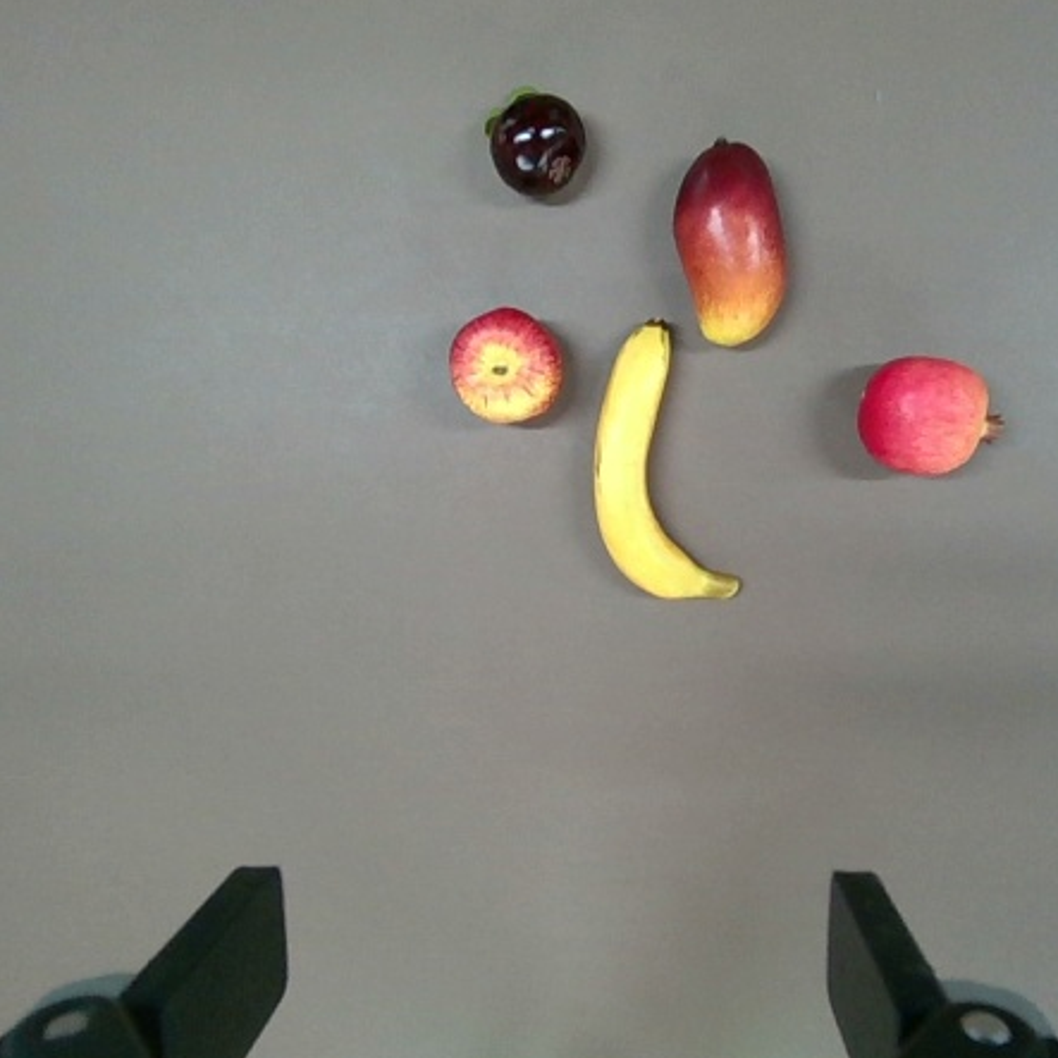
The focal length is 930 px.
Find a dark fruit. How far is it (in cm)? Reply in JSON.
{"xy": [536, 134], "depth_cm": 57.1}
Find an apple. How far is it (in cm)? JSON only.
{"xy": [502, 357], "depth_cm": 57.9}
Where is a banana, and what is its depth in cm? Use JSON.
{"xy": [641, 548], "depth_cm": 62.0}
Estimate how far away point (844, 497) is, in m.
0.637
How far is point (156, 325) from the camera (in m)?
0.657
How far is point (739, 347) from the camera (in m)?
0.627
